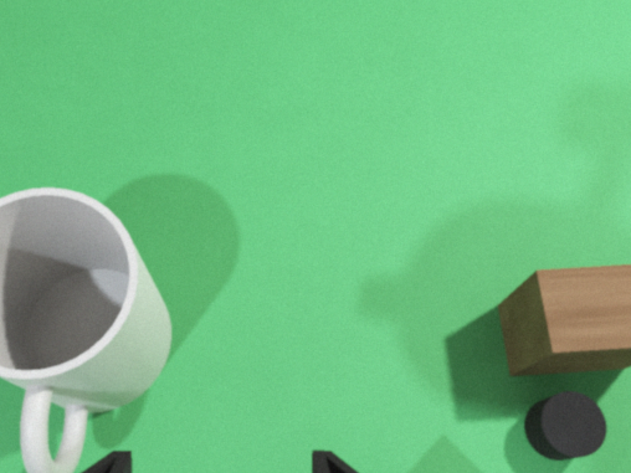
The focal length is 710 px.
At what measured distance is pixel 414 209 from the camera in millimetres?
392

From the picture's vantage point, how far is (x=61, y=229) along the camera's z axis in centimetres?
31.1

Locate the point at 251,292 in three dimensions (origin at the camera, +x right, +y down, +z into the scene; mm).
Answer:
(-33, 29, 370)

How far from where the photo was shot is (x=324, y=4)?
438 millimetres

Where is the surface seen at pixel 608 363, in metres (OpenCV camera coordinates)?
(0.138, 0.060, 0.345)

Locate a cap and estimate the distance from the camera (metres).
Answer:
[565,426], 0.331 metres

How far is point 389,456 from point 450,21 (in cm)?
25.7

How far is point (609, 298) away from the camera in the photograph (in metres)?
0.318

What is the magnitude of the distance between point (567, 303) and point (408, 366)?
3.34 inches

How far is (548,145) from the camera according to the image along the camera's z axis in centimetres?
41.1

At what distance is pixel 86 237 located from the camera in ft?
1.056

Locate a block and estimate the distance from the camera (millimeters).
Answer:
[590, 319], 314 millimeters

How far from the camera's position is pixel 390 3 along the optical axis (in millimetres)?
440

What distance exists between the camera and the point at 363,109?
0.413 meters

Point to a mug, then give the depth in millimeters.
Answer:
(51, 310), 356 millimeters

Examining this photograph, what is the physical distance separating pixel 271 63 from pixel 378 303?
0.156 metres
